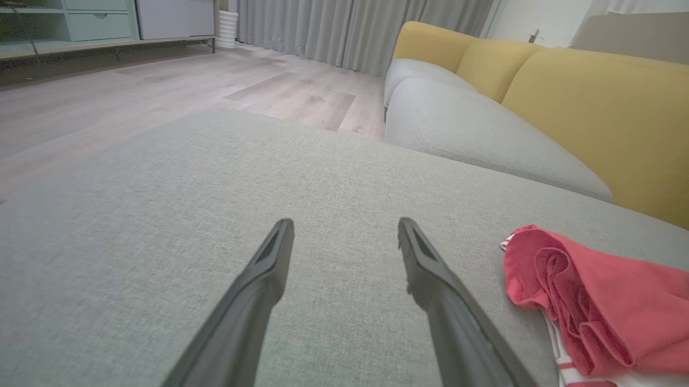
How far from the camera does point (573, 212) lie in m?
0.367

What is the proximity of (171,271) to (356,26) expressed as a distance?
3.737 meters

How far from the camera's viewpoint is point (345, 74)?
3.029 metres

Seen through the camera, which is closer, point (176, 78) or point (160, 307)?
point (160, 307)

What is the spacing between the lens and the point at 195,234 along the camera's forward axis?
0.212 meters

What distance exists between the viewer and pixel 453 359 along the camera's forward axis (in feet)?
0.210

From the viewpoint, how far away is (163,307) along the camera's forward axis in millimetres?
165

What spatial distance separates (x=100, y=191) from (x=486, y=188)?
44.6 centimetres

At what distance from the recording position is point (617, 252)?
29.9 cm

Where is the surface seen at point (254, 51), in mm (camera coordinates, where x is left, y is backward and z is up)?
(1064, -3077, 1821)

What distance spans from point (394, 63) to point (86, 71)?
2.237 m

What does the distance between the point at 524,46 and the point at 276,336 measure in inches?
76.32

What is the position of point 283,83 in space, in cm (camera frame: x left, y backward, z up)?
(50.0, -213.7, 99.9)

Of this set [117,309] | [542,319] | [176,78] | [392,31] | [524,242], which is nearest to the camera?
[117,309]

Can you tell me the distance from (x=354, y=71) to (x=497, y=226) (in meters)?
3.446

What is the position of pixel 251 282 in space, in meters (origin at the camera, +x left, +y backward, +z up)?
(0.026, -0.074, -0.022)

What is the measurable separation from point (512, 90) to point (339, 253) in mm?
1645

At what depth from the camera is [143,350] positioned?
146 mm

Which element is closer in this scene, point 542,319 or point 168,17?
point 542,319

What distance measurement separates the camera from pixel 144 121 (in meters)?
1.140

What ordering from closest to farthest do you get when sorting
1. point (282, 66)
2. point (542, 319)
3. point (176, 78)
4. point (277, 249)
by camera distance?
point (277, 249)
point (542, 319)
point (176, 78)
point (282, 66)

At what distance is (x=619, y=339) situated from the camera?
157mm

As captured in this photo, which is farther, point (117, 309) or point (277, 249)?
point (117, 309)
